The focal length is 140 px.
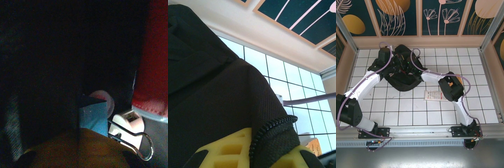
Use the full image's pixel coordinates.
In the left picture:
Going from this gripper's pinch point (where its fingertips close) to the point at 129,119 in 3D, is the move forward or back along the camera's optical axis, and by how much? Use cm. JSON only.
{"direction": "forward", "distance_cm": 7.2}

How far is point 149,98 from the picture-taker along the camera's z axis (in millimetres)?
119

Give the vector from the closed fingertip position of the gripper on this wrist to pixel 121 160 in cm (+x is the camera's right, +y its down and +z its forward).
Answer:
(1.9, -0.4, -3.6)

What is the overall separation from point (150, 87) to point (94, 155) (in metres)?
0.082

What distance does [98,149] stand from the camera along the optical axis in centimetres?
6.5

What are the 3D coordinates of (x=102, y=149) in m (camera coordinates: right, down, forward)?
(0.009, 0.031, 0.066)

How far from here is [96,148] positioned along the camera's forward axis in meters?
0.068

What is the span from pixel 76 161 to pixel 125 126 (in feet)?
0.398

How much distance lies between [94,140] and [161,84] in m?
0.073

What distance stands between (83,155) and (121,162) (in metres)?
0.016

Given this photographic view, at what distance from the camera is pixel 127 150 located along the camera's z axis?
6.4 centimetres

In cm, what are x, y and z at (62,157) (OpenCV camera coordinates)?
(-0.9, 3.1, 5.8)

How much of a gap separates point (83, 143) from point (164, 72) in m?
0.081

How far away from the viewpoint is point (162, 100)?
112 mm

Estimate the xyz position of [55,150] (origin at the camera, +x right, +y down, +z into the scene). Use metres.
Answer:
(-0.013, 0.031, 0.062)

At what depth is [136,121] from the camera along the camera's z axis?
16.5 cm

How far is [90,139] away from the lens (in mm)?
74

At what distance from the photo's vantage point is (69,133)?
0.082m

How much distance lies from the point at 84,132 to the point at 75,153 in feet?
0.075

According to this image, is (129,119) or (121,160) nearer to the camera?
(121,160)

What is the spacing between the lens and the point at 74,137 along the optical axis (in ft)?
0.248
